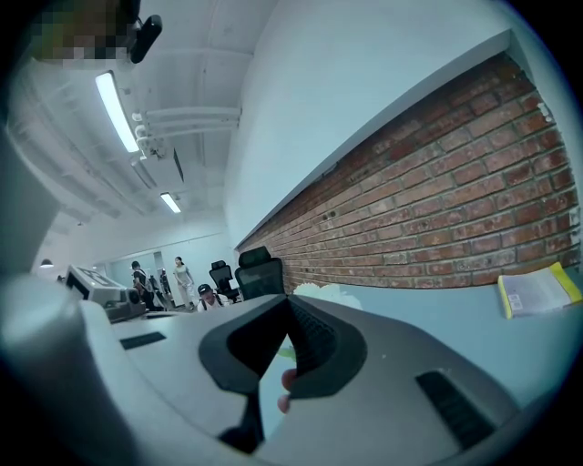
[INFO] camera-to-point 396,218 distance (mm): 483
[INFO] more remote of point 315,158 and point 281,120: point 281,120
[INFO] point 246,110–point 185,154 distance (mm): 1671
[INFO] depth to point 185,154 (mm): 2026
